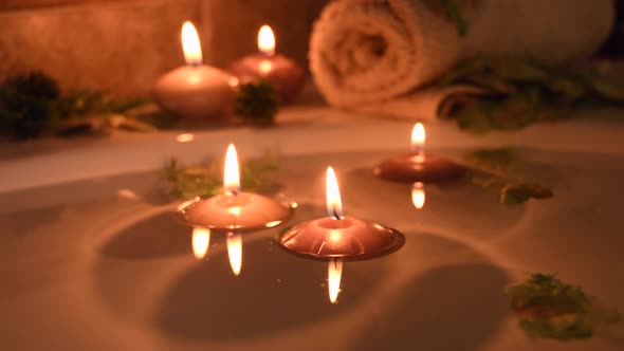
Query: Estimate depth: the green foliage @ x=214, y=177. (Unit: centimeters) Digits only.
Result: 50
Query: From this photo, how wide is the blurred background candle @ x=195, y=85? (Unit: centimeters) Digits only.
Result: 4
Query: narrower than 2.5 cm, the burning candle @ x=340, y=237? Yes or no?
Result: No.
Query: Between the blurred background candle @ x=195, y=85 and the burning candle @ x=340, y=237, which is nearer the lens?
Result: burning candle
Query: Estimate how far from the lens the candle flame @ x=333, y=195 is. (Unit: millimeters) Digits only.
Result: 420
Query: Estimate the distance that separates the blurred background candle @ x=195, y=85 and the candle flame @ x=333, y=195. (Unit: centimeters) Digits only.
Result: 18
